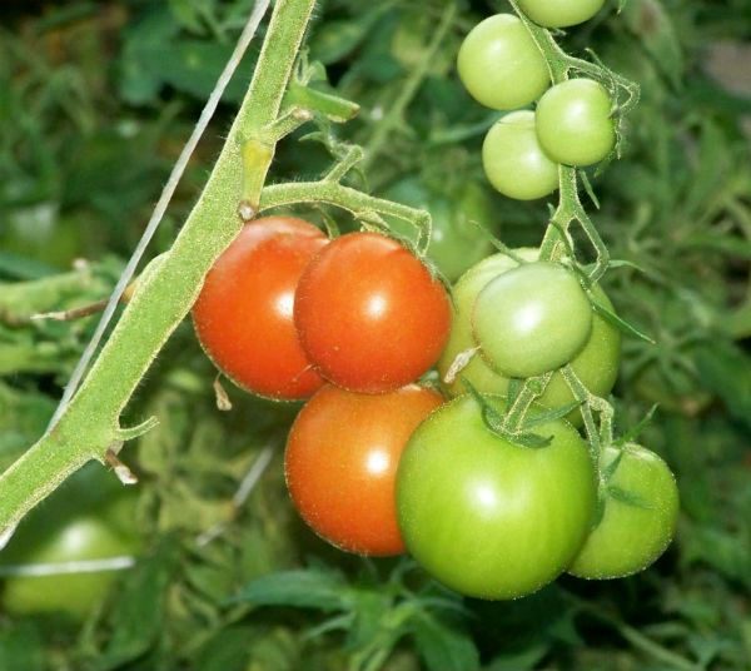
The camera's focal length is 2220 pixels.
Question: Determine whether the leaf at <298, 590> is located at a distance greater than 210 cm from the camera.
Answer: Nope.

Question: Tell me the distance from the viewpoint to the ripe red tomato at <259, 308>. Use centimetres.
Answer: About 69.1 cm.

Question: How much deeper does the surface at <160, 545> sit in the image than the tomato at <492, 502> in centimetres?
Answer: About 47.1 cm.

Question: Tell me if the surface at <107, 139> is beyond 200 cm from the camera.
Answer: Nope.

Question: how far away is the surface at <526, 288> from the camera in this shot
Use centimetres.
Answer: About 61.4 cm.

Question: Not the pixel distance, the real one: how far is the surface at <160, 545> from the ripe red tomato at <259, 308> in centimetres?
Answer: About 43.5 cm.

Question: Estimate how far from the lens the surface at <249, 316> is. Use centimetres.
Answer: About 69.0 cm.

